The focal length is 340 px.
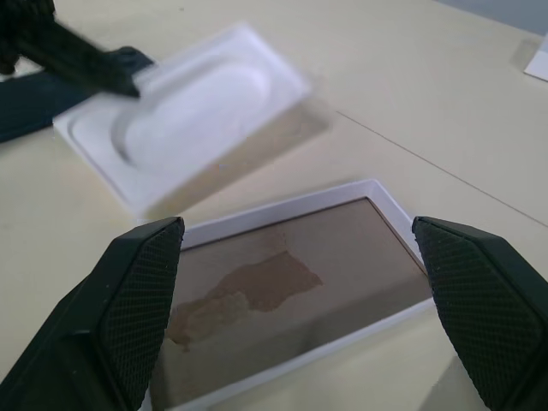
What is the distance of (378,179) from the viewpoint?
0.242 metres

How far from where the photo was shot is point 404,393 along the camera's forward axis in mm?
151

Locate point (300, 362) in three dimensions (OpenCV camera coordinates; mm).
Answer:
(14, 72, 154)

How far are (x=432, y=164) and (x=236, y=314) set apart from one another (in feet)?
0.619

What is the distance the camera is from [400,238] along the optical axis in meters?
0.212

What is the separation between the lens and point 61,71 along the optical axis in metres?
0.189

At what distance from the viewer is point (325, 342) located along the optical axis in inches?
6.45

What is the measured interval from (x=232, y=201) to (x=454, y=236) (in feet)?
0.511

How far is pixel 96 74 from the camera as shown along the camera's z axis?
0.640ft

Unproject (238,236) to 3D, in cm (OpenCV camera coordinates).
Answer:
(-1.9, 1.9, 20.6)

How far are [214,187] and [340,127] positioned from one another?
0.123 m

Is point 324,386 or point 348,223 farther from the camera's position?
point 348,223

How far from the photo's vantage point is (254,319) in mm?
171

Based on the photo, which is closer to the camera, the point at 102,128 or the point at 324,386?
the point at 324,386

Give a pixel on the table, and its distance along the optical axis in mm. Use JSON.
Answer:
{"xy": [257, 167], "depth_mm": 243}

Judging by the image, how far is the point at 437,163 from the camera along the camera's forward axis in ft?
0.853

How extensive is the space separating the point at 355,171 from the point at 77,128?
189 mm

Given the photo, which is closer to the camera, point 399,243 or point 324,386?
point 324,386
